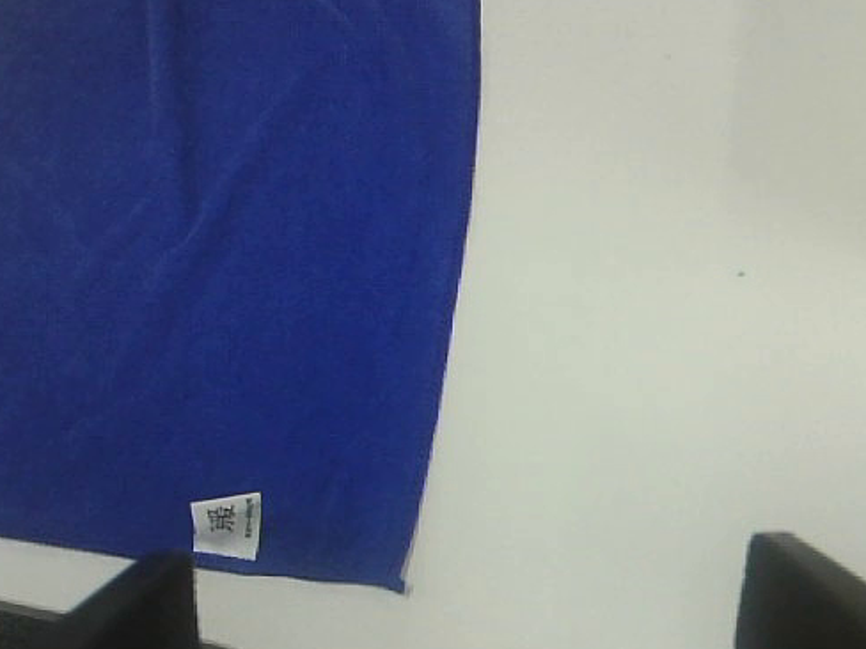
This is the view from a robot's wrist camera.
<question>How far forward along the gripper's axis does the blue towel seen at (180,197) sit relative to the gripper's fingertips? I need it in cm. Number only.</question>
<answer>35.4</answer>
<question>How far should you strafe to line up with the blue towel? I need it in cm. Number only. Positive means right.</question>
<answer>-13.3</answer>
